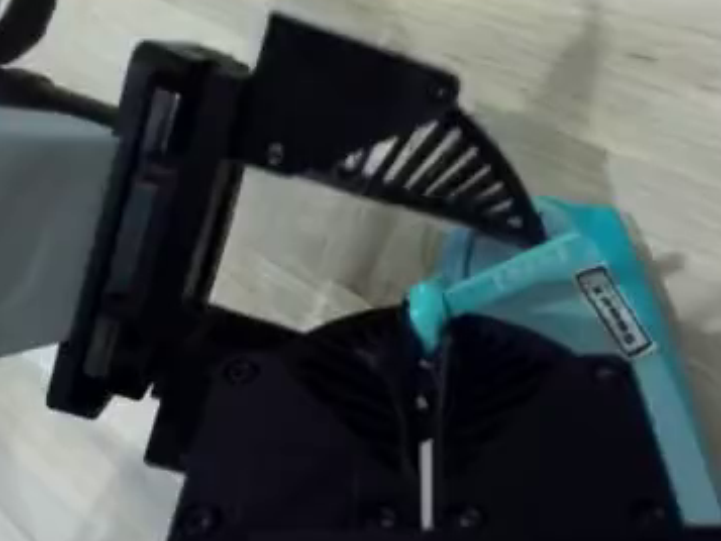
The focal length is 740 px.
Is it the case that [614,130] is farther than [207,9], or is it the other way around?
[207,9]

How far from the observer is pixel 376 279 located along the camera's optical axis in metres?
0.35

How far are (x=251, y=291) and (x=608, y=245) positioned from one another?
0.19 metres

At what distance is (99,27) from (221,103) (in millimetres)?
324

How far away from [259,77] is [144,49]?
0.093ft

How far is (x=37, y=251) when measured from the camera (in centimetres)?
17.5

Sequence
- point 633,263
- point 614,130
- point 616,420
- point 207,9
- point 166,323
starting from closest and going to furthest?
point 616,420 → point 166,323 → point 633,263 → point 614,130 → point 207,9

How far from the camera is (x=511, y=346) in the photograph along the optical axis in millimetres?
159

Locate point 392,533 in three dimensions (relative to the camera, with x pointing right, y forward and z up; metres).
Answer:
(0.005, 0.105, -0.037)

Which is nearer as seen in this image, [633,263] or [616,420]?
[616,420]

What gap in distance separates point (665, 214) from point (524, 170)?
0.06m

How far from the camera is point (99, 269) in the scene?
19.3 cm

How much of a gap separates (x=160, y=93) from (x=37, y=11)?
0.172 ft

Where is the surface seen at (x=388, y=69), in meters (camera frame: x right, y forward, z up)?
(0.008, 0.192, 0.053)

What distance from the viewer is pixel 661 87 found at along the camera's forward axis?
29.0cm

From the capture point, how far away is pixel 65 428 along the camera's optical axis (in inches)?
17.55

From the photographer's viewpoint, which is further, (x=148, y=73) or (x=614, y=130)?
(x=614, y=130)

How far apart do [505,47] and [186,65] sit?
187 mm

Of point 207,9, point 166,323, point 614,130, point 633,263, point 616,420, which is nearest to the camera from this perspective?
point 616,420

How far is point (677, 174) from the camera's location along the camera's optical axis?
0.28 m

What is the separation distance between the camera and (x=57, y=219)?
0.18 m

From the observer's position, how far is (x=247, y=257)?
390 millimetres

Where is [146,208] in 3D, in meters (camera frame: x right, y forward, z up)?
(-0.053, 0.190, 0.016)
